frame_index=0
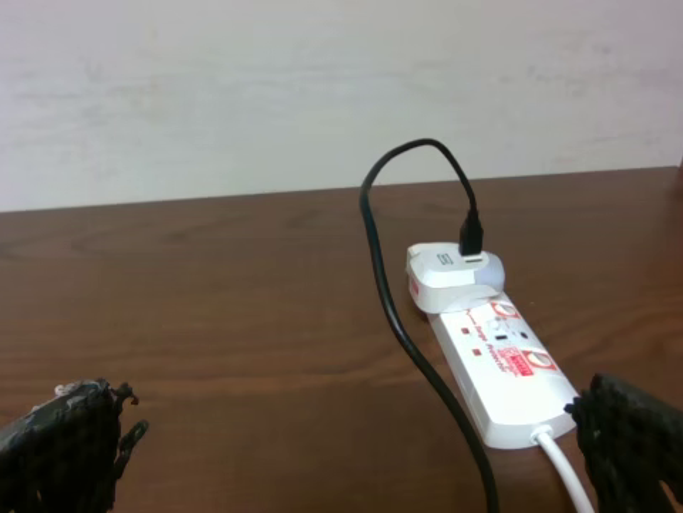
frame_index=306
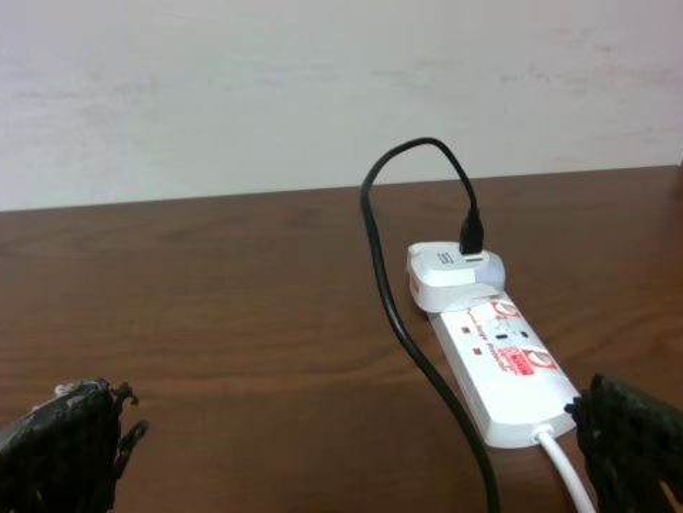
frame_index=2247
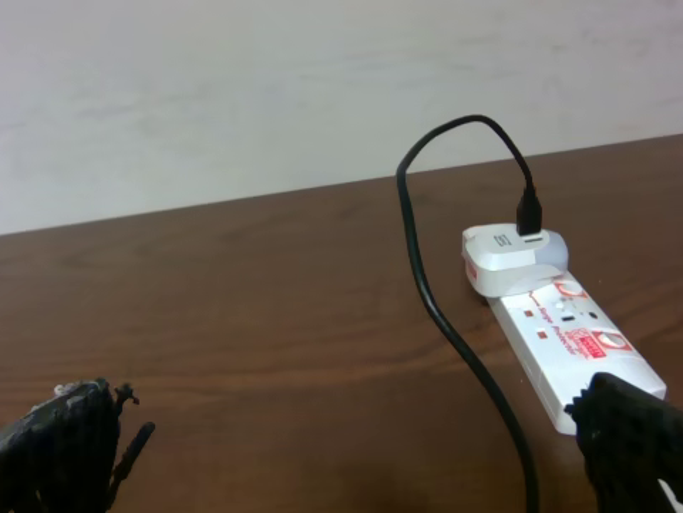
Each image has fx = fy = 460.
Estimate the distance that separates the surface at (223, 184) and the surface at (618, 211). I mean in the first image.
Close to 49.2 centimetres.
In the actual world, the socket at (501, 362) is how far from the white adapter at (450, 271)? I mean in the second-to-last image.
Close to 7.5 centimetres.
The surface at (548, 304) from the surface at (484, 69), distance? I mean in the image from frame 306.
Just about 32.2 centimetres.
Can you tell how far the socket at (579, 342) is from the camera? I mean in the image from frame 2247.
Estimated at 29.2 centimetres.
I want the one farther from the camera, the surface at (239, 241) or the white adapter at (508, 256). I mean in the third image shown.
The surface at (239, 241) is the farther one.
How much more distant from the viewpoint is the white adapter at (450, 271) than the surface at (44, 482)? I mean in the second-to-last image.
Depth difference is 27.8 centimetres.
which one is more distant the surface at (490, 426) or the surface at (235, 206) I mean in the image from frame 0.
I think the surface at (235, 206).
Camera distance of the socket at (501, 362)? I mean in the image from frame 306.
Depth: 30.6 centimetres.
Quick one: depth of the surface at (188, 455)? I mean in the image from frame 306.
About 28.5 centimetres.
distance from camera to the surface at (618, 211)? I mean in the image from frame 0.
55.0 centimetres or so.
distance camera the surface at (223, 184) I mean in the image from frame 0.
Around 60.9 centimetres.
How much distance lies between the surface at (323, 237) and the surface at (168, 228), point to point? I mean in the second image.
About 19.1 centimetres, straight-line.
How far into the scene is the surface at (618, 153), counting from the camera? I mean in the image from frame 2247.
Maybe 58.3 centimetres.
